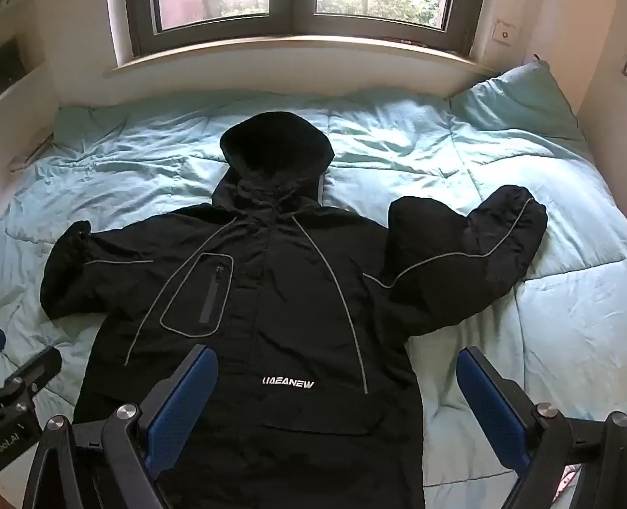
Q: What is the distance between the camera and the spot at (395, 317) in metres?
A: About 0.413 m
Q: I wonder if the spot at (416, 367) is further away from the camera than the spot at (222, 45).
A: Nope
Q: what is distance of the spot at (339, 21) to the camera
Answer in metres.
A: About 0.734 m
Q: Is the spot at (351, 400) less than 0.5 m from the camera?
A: Yep
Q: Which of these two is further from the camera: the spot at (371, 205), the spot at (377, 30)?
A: The spot at (377, 30)
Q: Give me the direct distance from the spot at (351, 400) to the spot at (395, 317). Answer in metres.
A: About 0.135 m
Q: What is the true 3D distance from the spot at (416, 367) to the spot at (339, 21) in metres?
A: About 0.973 m
